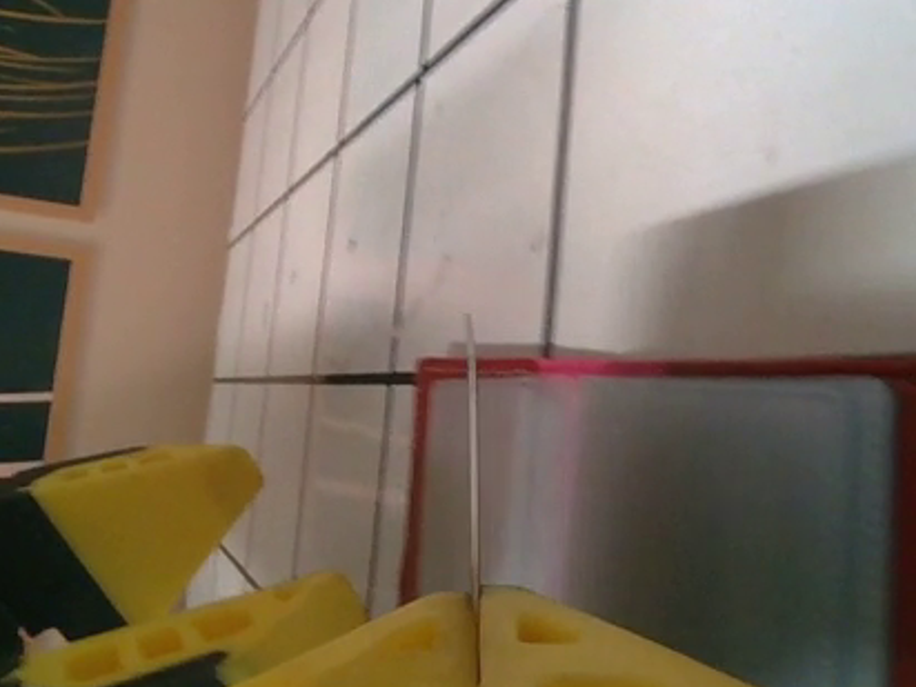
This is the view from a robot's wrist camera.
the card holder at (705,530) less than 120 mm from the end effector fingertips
yep
